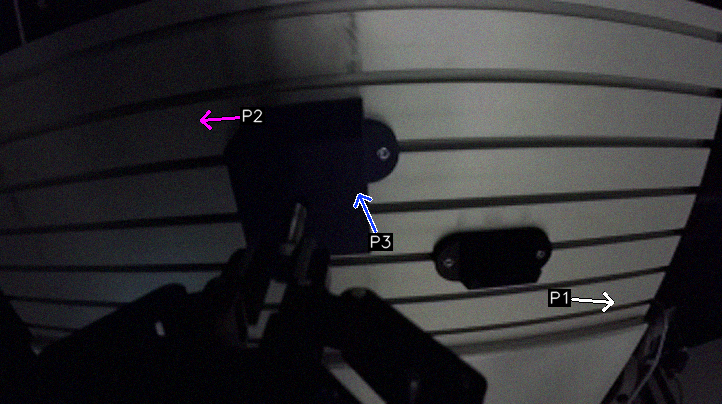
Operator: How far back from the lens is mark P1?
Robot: About 14.9 inches
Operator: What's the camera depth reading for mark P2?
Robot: About 10.6 inches
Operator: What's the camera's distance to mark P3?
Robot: About 8.7 inches
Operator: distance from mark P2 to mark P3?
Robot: About 5.2 inches
